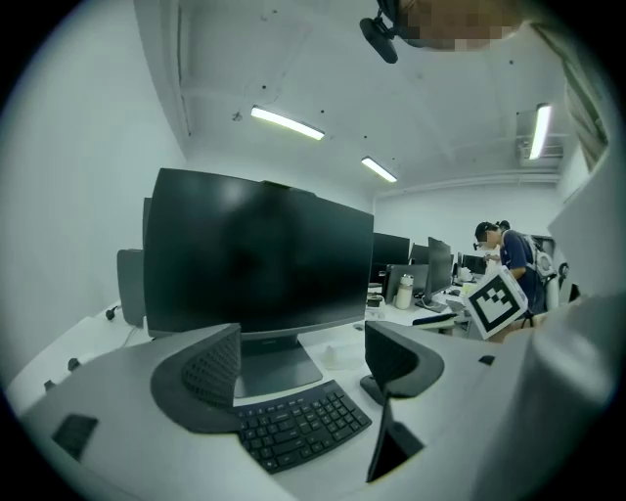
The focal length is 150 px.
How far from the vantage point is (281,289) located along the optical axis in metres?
0.30

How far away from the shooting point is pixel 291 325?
31.1 cm

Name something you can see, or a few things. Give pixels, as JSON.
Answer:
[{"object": "black keyboard", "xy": [298, 428]}]

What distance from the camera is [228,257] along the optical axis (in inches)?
9.83

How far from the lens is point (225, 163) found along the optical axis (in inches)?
100.62

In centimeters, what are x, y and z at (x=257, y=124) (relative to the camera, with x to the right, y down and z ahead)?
(-107.4, -252.0, 231.1)

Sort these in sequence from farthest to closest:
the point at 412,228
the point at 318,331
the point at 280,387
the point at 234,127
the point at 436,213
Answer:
the point at 412,228
the point at 436,213
the point at 234,127
the point at 318,331
the point at 280,387

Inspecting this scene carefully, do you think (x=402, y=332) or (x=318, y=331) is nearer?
(x=402, y=332)

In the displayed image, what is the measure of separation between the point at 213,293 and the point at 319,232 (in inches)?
9.91

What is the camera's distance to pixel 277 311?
0.969ft

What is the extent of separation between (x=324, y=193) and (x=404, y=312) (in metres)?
3.55

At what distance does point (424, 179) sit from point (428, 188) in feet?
1.29

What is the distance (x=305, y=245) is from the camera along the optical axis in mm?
322

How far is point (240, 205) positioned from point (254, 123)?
3324mm

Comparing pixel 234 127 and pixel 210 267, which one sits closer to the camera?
pixel 210 267

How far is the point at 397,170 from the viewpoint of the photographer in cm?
352.1

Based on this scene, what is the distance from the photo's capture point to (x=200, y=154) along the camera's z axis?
226.9 cm

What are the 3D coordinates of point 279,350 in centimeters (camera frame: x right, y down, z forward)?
(-9.3, 28.6, 37.2)
